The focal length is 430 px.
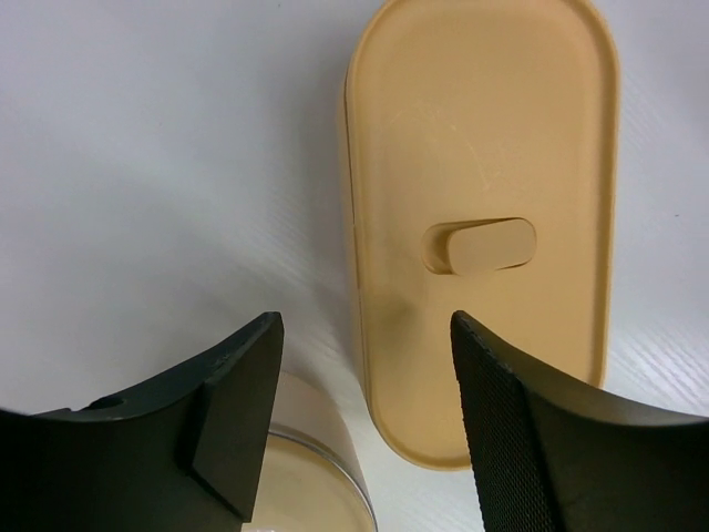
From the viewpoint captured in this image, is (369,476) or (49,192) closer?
(49,192)

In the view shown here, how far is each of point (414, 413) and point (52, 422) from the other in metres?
0.148

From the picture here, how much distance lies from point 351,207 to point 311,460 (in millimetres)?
90

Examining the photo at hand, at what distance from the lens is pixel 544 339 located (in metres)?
0.178

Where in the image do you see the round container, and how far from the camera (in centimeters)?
(311, 478), 14.8 centimeters

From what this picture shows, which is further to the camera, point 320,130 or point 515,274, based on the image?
point 320,130

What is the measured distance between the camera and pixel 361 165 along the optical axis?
15.4 centimetres

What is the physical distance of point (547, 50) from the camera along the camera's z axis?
156 mm

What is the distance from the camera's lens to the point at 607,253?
17.6cm

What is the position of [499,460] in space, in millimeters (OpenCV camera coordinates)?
(31, 43, 96)

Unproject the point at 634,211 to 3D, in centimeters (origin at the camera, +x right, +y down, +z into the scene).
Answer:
(14.6, -3.0, 22.9)

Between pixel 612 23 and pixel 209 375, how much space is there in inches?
9.51

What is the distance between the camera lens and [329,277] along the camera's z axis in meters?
0.208

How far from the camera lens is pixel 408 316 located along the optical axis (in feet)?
0.548

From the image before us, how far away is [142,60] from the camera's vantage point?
0.179 metres

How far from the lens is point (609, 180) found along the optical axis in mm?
170

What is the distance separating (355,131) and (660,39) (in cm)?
17.8

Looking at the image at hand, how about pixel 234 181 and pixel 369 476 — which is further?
pixel 369 476
